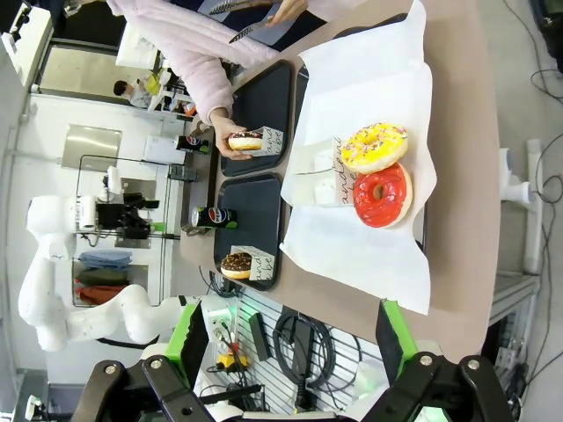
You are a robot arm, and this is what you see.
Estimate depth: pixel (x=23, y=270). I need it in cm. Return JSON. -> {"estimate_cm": 280.7}
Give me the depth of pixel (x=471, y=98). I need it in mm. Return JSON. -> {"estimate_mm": 340}
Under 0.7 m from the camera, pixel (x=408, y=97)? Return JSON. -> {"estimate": true}
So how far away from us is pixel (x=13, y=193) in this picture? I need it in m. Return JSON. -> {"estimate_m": 2.753}
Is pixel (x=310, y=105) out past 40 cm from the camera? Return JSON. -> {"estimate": true}
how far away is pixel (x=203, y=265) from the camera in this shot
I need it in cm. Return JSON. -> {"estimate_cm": 102.2}
